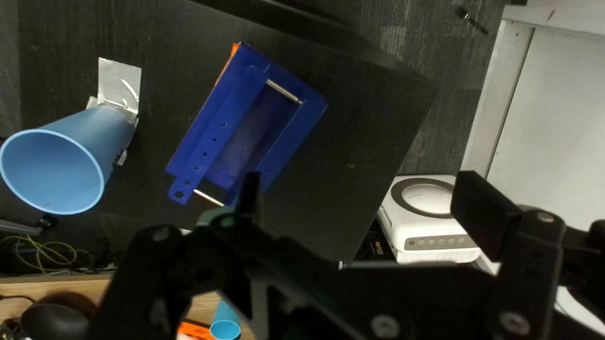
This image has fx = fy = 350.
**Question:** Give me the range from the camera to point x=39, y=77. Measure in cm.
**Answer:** Point x=39, y=77 sits about 39.2 cm away.

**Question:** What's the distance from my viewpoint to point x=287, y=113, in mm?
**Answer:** 410 mm from the camera.

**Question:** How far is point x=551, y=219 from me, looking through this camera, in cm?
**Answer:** 10.6 cm from the camera.

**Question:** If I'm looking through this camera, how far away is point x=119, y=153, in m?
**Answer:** 0.383 m, roughly.

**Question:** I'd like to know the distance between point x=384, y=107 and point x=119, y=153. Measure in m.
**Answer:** Looks like 0.314 m.

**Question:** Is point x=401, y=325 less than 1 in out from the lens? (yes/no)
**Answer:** no

